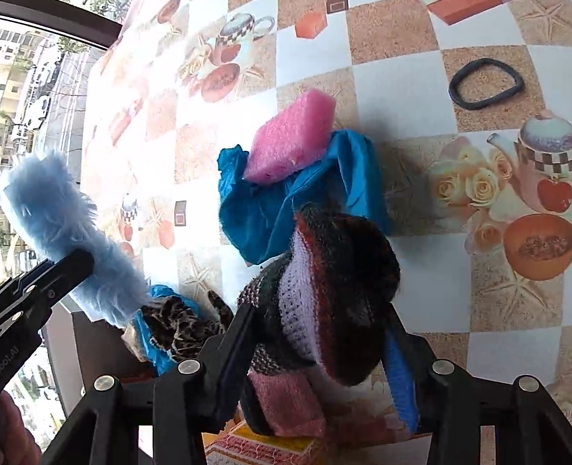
**Question:** Give the pixel coordinates of a crumpled blue cloth.
**Answer:** (265, 213)

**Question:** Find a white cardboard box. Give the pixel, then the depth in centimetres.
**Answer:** Not found

**Question:** what depth is the dark striped knit hat at
**Answer:** 9.2 cm

**Question:** If I'm looking through this camera, how far away is the pink sponge?
**Answer:** 17.7 cm

**Question:** Distance of point (154, 159) relative to point (535, 107)?
**Answer:** 37.7 cm

**Question:** Depth estimate for point (495, 161), please.
**Answer:** 14.7 cm

